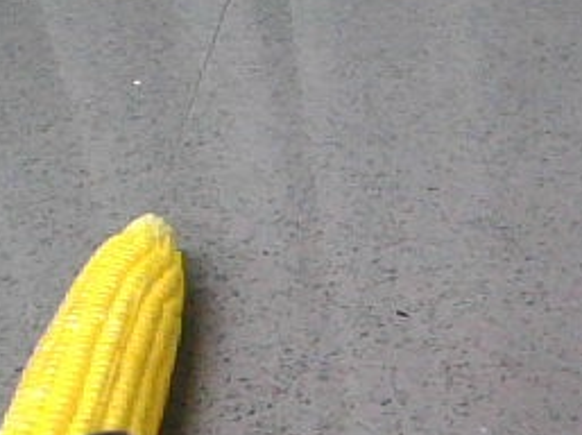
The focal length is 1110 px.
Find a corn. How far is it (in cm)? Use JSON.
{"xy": [98, 372], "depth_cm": 37.9}
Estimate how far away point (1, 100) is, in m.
0.642
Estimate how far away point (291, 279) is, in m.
0.492
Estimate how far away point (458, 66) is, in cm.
65.1
